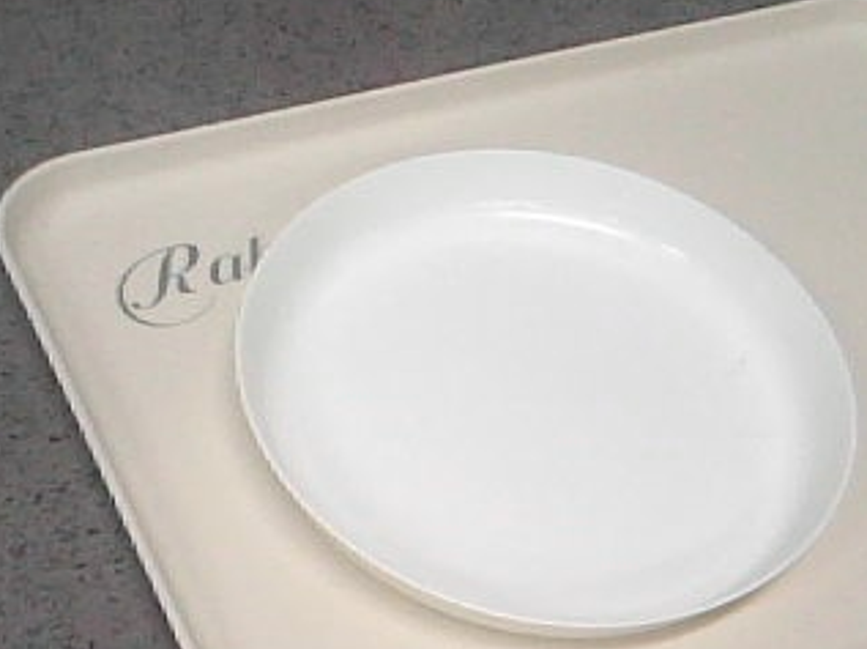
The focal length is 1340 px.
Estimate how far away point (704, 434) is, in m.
0.402
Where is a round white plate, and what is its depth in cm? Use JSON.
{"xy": [540, 384], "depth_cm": 40.5}
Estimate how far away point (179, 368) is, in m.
0.395
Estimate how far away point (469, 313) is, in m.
0.418
